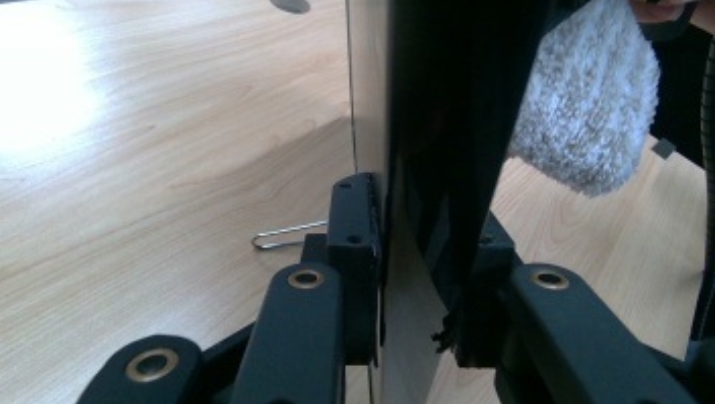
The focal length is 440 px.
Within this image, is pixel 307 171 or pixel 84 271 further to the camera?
pixel 307 171

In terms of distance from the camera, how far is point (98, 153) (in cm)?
30.3

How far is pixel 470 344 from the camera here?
0.084 m

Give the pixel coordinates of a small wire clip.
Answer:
(287, 236)

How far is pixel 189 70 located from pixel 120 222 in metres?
0.170

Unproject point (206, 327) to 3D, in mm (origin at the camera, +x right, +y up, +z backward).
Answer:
(-86, -72, -250)

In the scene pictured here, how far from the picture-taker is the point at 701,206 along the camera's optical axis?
1.607 feet

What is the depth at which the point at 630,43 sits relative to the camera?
15.5cm

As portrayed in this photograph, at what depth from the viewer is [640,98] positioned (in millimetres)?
156

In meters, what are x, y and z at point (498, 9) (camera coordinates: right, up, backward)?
(0.014, 0.019, -0.044)

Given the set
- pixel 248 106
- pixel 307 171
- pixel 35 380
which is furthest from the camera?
pixel 248 106

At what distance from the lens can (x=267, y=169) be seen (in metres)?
0.340

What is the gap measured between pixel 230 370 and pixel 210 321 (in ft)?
0.650

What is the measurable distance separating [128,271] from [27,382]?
7.2 cm

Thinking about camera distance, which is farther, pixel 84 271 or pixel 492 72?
pixel 84 271

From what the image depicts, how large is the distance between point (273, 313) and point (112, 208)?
258 millimetres

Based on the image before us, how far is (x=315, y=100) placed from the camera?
0.411 meters

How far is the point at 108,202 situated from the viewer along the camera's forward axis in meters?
0.282
